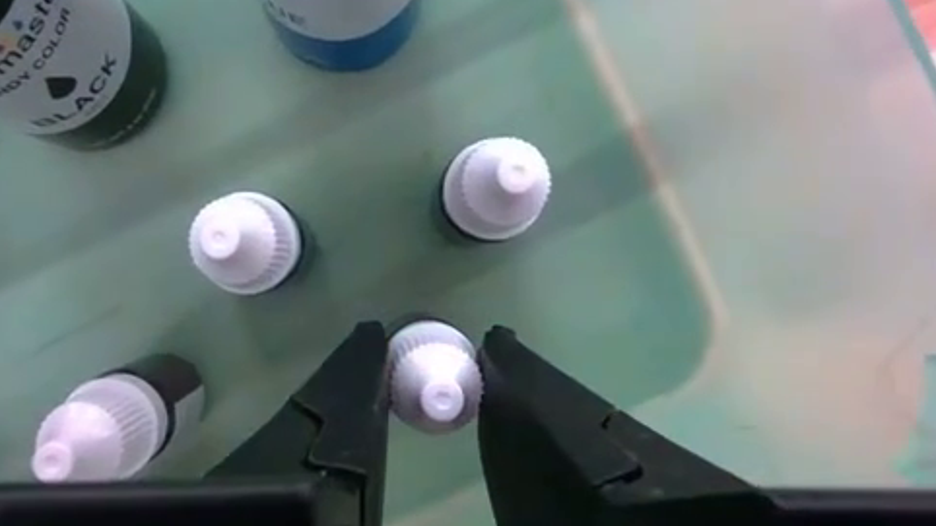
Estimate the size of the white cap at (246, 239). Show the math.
Actual span ≈ 1.9 cm
Edges: (208, 278), (281, 205)
Span in pixels = √((281 − 208)² + (278 − 205)²) = 103 px
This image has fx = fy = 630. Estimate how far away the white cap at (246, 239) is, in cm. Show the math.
Distance from the camera = focal length × actual span ÷ span in pixels = 630 × 1.9 ÷ 103 = 11.6 cm
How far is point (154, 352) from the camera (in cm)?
14.1
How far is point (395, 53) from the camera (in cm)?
14.4
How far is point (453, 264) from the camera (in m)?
0.143
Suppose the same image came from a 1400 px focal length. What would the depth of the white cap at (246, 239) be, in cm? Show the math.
Distance from the camera = focal length × actual span ÷ span in pixels = 1400 × 1.9 ÷ 103 = 25.8 cm
